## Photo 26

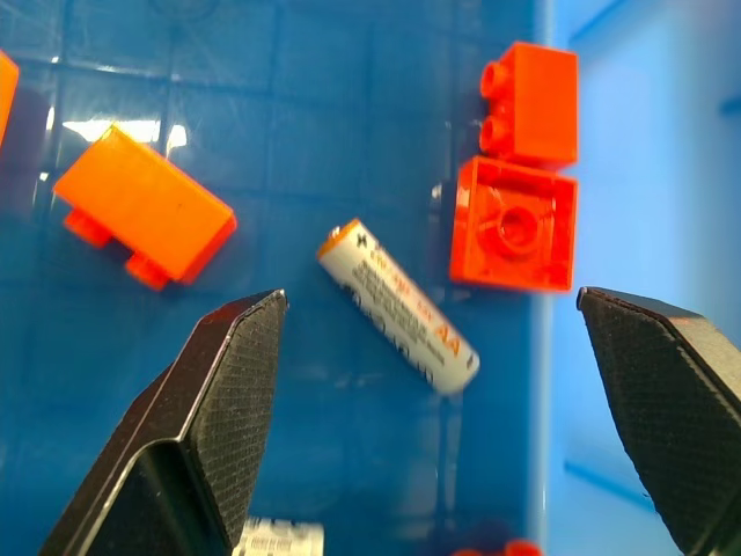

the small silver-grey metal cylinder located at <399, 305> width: 15mm.
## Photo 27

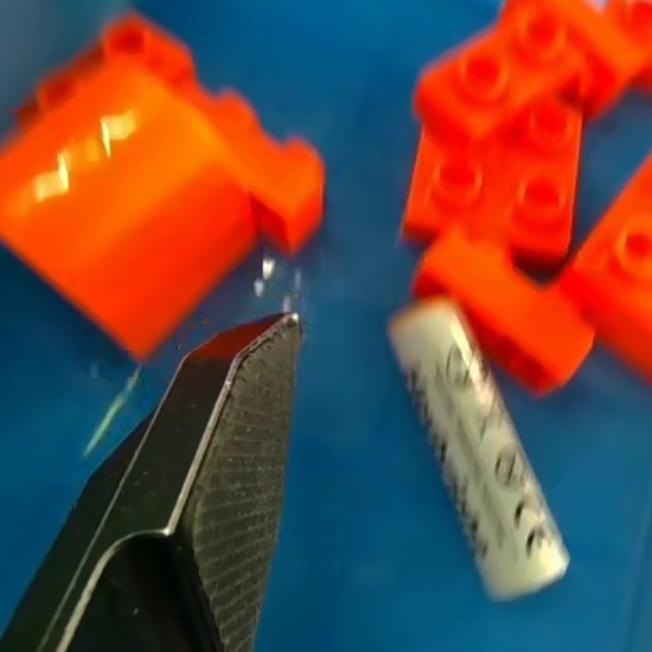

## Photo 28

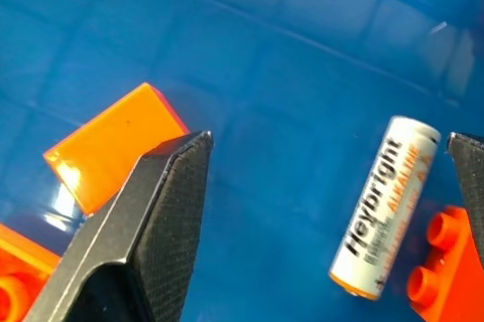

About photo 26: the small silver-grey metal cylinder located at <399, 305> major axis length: 54mm.
